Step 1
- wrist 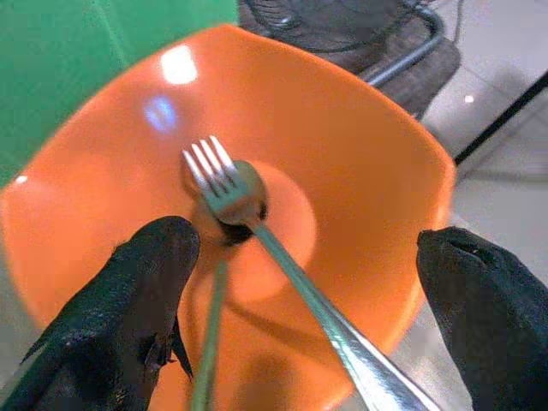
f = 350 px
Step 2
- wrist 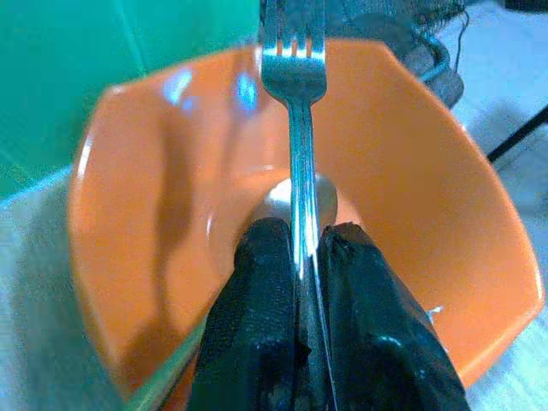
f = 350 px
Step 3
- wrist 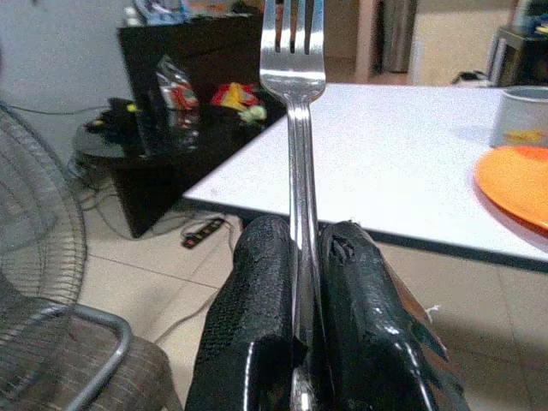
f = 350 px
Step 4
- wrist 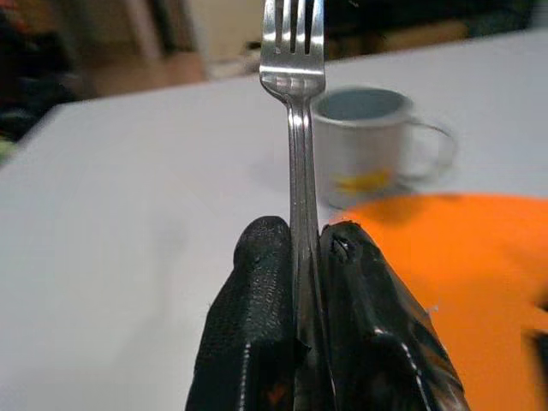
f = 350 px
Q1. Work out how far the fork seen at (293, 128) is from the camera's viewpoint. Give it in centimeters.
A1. approx. 12.2 cm

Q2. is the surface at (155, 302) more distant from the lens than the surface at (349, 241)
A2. yes

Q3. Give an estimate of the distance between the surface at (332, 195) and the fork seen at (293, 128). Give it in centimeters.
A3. approx. 18.4 cm

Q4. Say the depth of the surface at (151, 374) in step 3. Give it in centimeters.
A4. approx. 56.3 cm

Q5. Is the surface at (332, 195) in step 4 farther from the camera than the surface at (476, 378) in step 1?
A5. yes

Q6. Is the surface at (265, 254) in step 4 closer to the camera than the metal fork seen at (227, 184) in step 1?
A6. yes

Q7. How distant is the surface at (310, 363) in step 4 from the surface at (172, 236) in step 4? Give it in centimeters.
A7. approx. 27.1 cm

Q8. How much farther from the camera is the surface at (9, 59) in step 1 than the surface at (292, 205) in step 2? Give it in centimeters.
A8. 5.4 cm

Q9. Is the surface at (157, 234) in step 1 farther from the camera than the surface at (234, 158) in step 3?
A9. no

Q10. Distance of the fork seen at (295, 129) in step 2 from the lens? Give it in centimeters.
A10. approx. 11.4 cm

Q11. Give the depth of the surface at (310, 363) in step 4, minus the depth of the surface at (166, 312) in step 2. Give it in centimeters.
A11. -10.1 cm

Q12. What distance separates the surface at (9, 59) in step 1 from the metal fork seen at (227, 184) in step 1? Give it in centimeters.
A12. approx. 12.3 cm

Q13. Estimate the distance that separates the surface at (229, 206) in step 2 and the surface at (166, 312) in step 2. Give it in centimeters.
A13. approx. 7.5 cm

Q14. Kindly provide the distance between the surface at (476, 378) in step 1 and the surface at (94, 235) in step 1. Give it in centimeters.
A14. approx. 19.2 cm

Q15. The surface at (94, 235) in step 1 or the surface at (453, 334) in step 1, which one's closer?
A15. the surface at (453, 334) in step 1

